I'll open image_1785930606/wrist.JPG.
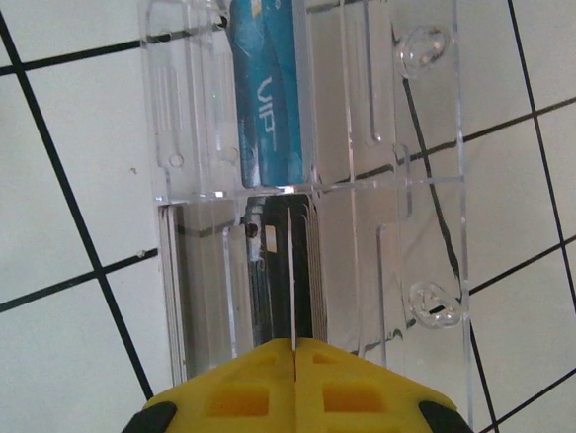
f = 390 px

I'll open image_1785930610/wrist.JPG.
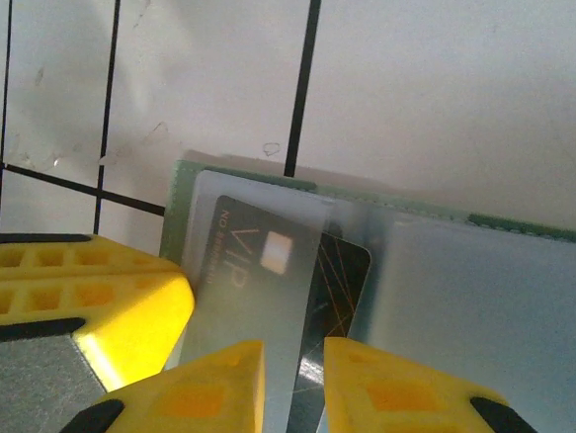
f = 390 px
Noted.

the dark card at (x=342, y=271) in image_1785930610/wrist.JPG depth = 10.3 cm.
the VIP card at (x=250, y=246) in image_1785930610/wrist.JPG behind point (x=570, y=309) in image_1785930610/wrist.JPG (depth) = 4.1 cm.
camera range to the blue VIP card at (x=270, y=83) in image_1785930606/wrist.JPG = 15.3 cm.
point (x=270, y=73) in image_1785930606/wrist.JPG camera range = 15.3 cm.
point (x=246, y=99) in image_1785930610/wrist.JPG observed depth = 13.2 cm.
